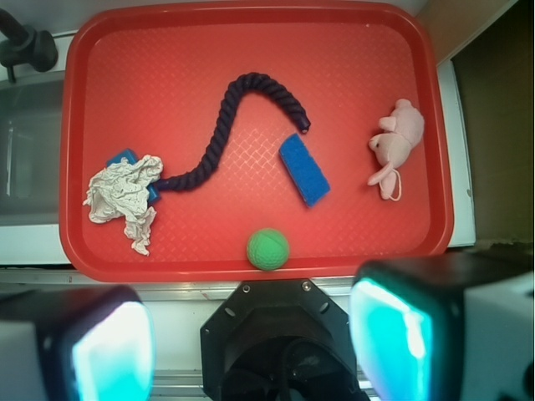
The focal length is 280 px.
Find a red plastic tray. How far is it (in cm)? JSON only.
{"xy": [252, 50], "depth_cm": 30.1}
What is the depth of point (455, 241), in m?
0.292
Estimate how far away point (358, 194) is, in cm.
29.2
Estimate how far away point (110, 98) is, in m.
0.294
